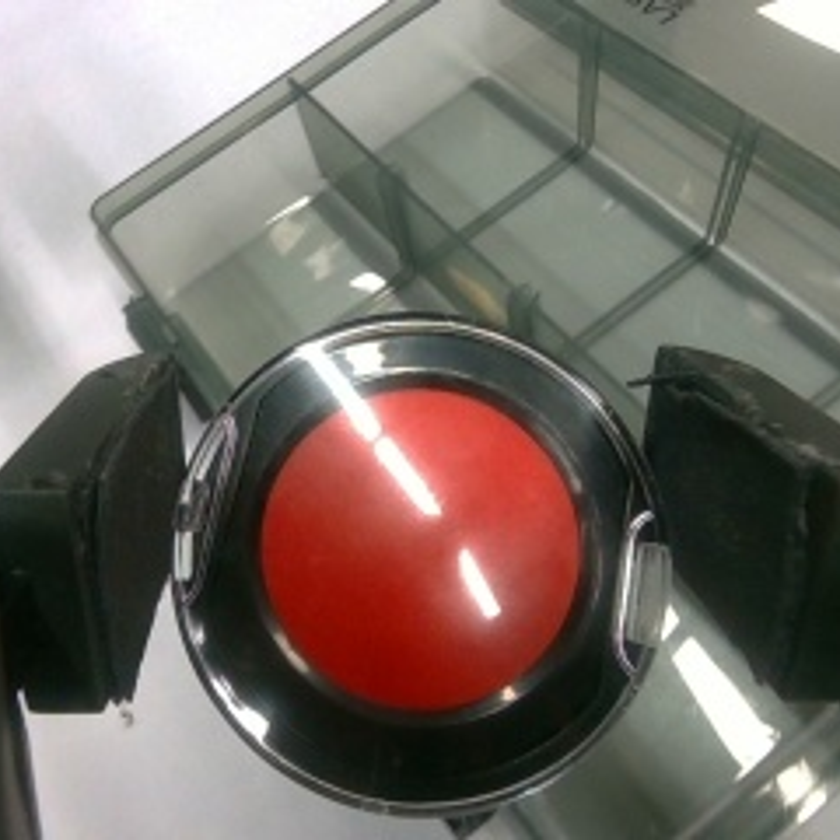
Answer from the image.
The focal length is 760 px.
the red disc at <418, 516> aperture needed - 1.4 inches
